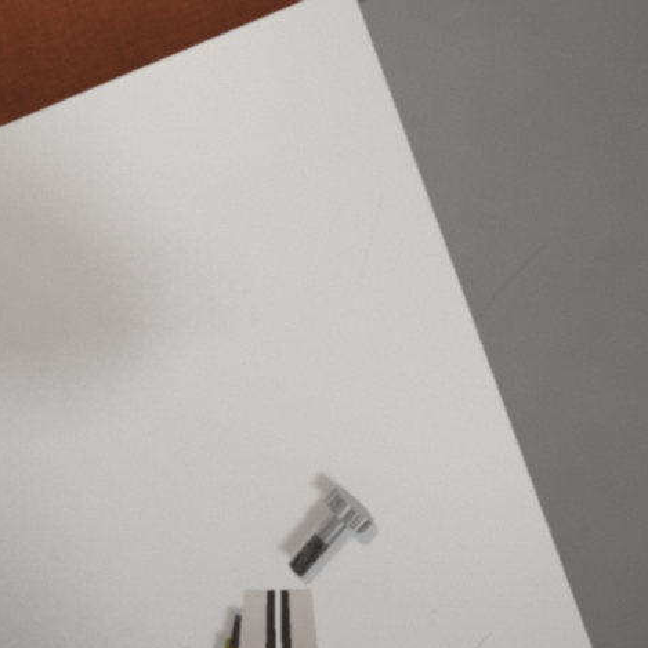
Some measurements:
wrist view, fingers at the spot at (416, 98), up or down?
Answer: up
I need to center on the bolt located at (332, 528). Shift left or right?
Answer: right
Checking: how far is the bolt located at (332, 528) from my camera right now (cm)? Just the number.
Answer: 24.1
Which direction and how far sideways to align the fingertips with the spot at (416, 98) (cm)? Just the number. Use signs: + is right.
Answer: 5.3
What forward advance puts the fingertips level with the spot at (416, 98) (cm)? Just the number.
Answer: 13.1
